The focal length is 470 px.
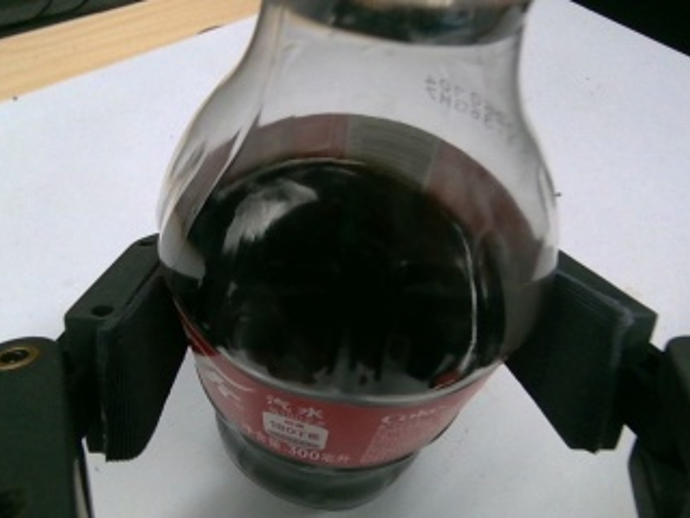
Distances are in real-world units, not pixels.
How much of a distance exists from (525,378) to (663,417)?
0.030 m

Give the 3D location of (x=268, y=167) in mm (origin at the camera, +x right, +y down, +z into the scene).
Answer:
(-11, -13, 65)

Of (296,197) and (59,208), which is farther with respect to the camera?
(59,208)

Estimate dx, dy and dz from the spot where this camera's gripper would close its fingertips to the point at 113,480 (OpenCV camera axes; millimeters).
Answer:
(-69, 59, 20)

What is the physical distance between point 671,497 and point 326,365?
5.1cm

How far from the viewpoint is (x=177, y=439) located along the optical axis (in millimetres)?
144

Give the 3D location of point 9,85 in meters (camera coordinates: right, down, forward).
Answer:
(-0.195, -0.101, 0.255)

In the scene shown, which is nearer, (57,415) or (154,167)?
(57,415)

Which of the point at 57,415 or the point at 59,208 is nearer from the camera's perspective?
the point at 57,415

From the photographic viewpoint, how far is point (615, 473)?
0.162 m

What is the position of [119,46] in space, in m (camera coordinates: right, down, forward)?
(-0.147, -0.139, 0.293)

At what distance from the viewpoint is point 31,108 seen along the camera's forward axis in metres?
0.221

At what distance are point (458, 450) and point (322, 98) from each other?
0.439 ft

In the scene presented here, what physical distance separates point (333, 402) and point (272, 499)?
90 millimetres

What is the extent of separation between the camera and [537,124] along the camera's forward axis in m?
0.275

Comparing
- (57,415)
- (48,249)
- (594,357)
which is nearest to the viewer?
(57,415)

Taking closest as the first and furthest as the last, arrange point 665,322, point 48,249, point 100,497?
point 100,497, point 48,249, point 665,322

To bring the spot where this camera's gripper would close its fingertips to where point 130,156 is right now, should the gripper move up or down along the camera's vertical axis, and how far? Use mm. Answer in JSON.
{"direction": "up", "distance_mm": 56}

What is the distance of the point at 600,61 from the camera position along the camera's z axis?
333mm

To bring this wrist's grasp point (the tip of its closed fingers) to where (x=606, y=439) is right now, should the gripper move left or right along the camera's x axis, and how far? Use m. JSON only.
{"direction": "right", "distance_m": 0.044}

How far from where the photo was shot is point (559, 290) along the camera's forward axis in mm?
89

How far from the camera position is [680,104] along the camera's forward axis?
0.315 metres

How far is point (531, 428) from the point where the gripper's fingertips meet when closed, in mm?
97

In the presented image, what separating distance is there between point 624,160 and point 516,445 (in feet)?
0.603

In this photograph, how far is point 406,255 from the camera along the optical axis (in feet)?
0.214

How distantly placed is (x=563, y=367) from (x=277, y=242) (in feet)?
0.195

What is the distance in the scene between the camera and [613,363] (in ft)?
0.259
